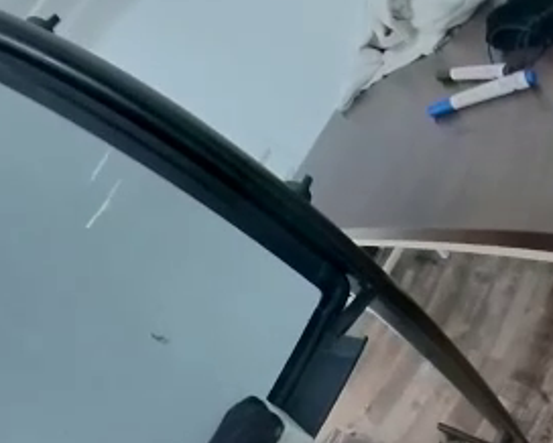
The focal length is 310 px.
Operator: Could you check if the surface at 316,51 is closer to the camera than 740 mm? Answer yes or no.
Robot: No
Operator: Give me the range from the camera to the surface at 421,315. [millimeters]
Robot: Roughly 246 mm from the viewpoint.
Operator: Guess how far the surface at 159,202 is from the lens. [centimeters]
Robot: Looks like 17.1 cm.
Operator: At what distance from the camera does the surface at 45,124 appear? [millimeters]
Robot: Looks like 149 mm.
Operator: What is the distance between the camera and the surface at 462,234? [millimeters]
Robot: It's about 276 mm away.
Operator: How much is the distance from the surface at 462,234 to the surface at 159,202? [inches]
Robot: Estimated: 10.2 in.
